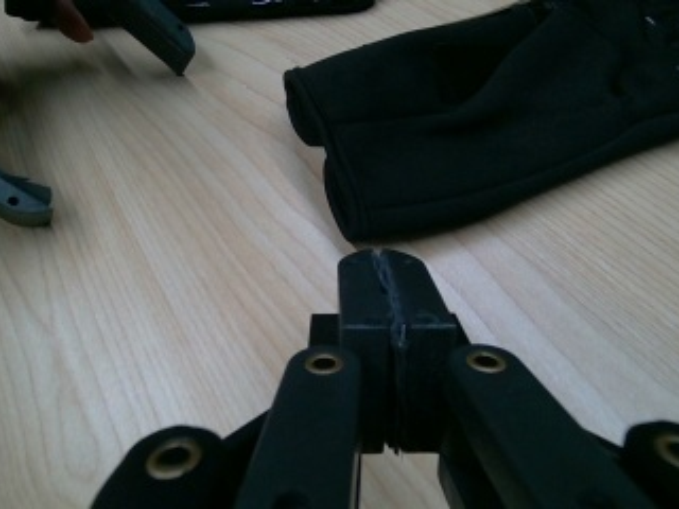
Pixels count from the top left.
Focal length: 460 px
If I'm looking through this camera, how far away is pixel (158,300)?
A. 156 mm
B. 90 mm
A
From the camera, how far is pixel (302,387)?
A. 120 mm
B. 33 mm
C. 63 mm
C
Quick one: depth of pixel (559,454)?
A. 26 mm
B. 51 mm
B
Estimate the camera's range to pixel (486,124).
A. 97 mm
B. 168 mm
B
